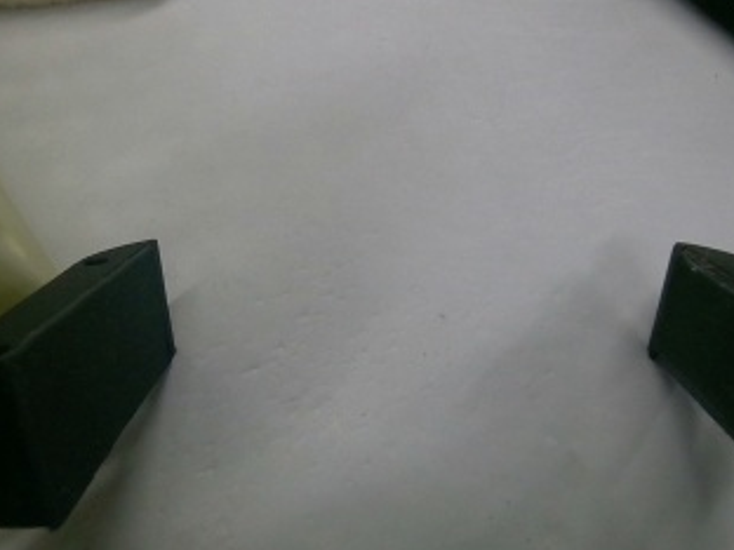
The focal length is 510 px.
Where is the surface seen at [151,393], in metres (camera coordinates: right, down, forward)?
(-0.039, 0.022, 0.094)

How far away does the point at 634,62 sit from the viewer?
0.129 meters

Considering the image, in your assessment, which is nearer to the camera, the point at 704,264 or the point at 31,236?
the point at 704,264

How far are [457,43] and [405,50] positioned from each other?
0.045ft

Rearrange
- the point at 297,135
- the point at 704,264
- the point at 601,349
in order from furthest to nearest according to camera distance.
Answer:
1. the point at 297,135
2. the point at 601,349
3. the point at 704,264

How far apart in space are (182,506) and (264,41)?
0.352 feet

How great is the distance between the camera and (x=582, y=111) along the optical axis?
122 mm

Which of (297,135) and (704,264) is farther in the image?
(297,135)

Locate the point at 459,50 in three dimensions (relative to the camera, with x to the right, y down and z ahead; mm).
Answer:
(24, -57, 129)

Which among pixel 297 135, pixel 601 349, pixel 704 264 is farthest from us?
pixel 297 135

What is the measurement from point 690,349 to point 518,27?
3.76 inches

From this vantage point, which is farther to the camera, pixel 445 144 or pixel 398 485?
pixel 445 144

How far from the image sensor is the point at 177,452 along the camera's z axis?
90mm

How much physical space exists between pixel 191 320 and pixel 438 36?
0.093 metres

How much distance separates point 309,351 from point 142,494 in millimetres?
37

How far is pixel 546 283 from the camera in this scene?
10.3cm

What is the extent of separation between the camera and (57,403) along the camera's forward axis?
63 millimetres

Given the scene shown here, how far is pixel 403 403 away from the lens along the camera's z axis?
0.093 m

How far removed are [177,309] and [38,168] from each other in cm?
4.8

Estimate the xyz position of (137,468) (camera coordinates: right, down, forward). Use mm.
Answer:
(-40, 33, 89)

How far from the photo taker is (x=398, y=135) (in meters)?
0.118

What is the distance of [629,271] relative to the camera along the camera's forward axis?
104mm

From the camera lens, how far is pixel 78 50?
0.127 meters
